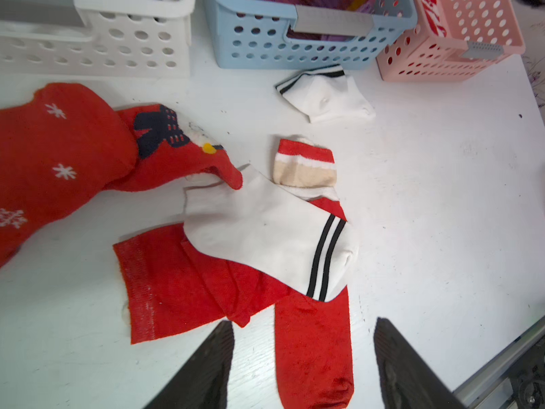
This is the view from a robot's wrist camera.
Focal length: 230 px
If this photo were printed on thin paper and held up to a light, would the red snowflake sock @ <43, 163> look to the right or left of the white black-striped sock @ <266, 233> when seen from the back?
right

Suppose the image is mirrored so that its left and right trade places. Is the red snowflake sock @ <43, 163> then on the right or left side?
right

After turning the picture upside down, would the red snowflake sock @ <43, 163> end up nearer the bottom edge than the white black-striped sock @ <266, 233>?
yes

